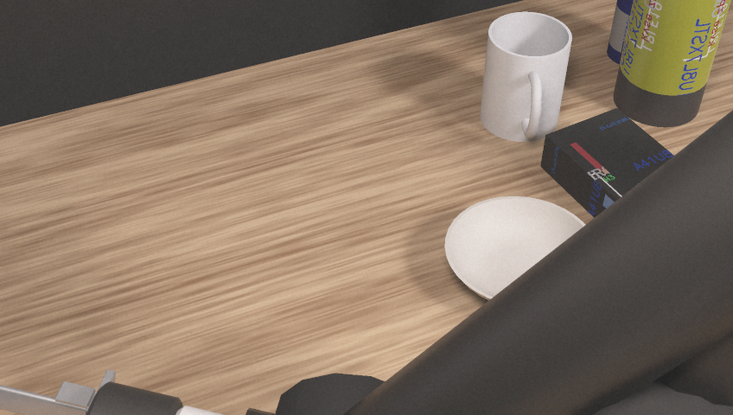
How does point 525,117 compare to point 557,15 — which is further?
point 557,15

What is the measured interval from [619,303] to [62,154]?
67.6cm

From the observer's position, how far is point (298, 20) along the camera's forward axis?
1.163 meters

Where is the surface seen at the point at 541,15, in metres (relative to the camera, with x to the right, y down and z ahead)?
(0.171, -0.188, 0.974)

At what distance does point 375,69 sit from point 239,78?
0.147 m

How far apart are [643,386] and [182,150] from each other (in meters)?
0.611

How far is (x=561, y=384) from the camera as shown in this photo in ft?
1.546

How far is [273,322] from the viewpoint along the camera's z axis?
0.817m

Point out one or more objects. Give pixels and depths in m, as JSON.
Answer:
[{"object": "bowl", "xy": [505, 239], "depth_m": 0.882}]

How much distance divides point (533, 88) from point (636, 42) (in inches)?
5.15

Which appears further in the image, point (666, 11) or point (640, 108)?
point (640, 108)

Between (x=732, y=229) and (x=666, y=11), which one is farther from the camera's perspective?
(x=666, y=11)

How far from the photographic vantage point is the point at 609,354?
0.455 meters

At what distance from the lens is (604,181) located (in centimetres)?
88.5

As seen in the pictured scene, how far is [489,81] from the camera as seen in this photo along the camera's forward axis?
0.968 metres

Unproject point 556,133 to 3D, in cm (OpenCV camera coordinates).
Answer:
(17.8, -6.9, 93.4)

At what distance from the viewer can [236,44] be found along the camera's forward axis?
1.149 m

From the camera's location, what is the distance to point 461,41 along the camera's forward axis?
1.119 meters
